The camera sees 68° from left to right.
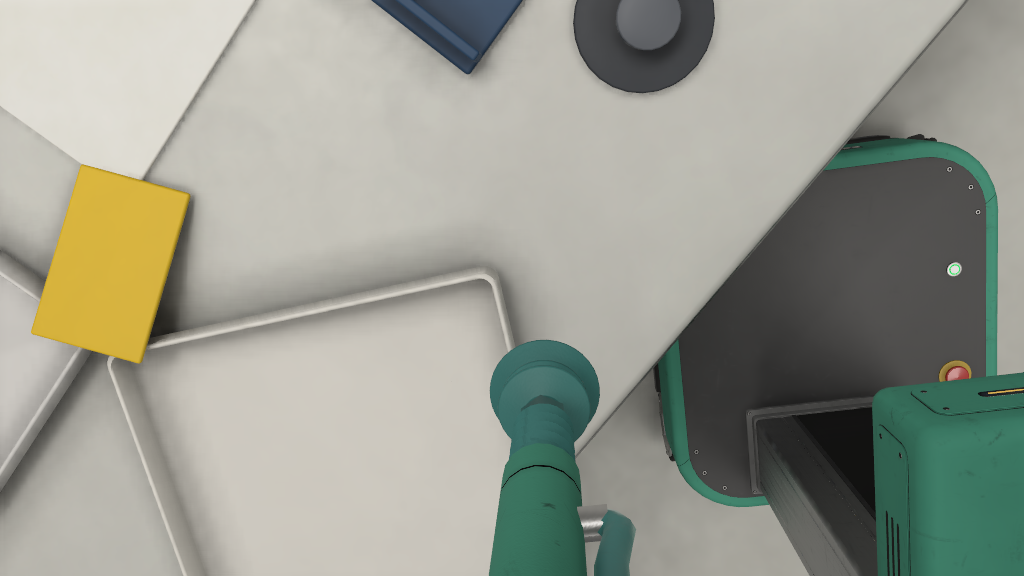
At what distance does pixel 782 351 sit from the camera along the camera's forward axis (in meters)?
1.159

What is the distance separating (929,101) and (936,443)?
107.8 centimetres

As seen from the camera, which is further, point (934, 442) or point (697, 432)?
point (697, 432)

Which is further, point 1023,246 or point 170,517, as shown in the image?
point 1023,246

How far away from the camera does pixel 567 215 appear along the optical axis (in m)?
0.603

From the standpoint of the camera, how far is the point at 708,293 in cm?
61.4

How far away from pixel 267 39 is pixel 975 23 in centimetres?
121.9

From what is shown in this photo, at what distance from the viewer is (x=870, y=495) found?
0.920m

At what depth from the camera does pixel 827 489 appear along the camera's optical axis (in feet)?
3.107

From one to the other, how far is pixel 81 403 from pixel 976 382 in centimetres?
68.8

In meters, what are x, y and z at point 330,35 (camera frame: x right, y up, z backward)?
(-0.137, 0.191, -0.579)

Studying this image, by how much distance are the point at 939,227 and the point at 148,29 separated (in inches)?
41.05

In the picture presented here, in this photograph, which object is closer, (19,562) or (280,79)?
(280,79)

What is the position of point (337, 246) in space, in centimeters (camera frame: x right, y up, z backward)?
(-14.1, 3.3, -61.7)

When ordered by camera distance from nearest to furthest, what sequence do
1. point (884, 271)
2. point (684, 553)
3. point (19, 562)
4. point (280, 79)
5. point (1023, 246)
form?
point (280, 79) < point (19, 562) < point (884, 271) < point (1023, 246) < point (684, 553)

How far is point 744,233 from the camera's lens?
601 millimetres

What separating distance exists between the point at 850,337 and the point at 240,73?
0.942m

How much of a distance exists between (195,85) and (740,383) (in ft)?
2.909

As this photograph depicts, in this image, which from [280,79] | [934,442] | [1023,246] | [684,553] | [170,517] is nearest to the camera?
[934,442]

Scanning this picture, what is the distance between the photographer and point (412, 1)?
1.762ft

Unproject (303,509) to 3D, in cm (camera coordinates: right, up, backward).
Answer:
(-18.2, -19.3, -66.8)

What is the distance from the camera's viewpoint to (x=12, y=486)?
0.679 metres

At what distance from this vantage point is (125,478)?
0.672m
